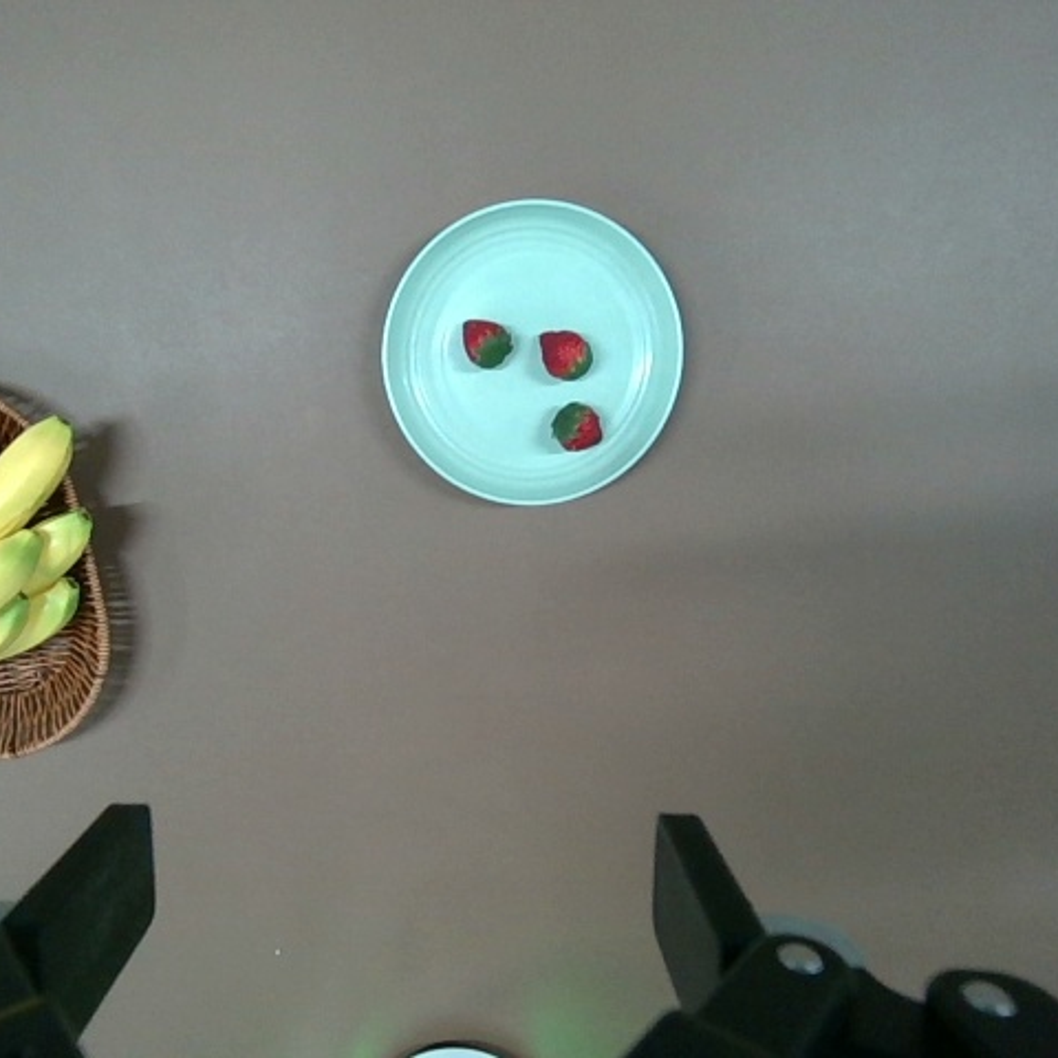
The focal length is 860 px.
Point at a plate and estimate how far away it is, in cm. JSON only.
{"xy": [532, 265], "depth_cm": 57.3}
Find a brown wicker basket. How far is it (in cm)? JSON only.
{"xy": [14, 706], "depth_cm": 63.8}
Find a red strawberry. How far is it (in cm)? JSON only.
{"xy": [567, 353], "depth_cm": 55.8}
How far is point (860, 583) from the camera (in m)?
0.615
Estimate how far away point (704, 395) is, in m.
0.592
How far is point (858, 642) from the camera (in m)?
0.624
